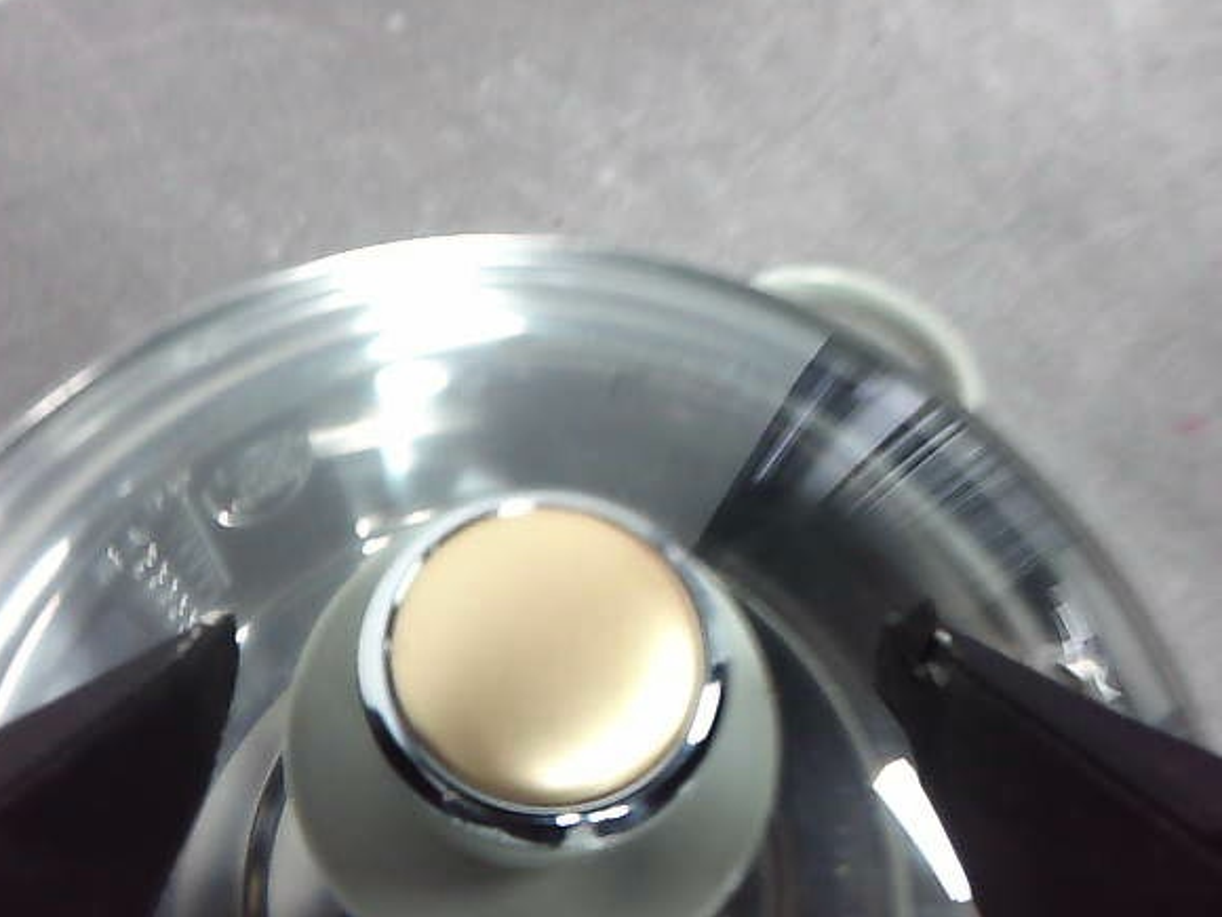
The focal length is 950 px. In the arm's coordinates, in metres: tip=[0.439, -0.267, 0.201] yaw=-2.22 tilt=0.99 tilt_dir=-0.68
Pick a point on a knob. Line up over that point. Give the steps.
Knob: at (544, 665)
Where the gripper would land: (562, 641)
Offset right in the picture ≈ -0.002 m
Offset up in the picture ≈ -0.007 m
Picture right, in the arm's axes = (cos(yaw), sin(yaw)) = (cos(-2.22), sin(-2.22)) = (-0.605, -0.797)
Picture up, in the arm's axes = (-sin(yaw), cos(yaw)) = (0.797, -0.605)
Move = offset right × picture right + offset up × picture up = -0.002 × (-0.605, -0.797) + (-0.007) × (0.797, -0.605) = (-0.004, 0.006) m
Target = tip + move = (0.439, -0.267) + (-0.004, 0.006) = (0.435, -0.261) m
Length of the move = √((-0.004)² + 0.006²) = 0.007 m
Already lined up (within 0.02 m)? 0.007 < 0.02, so yes
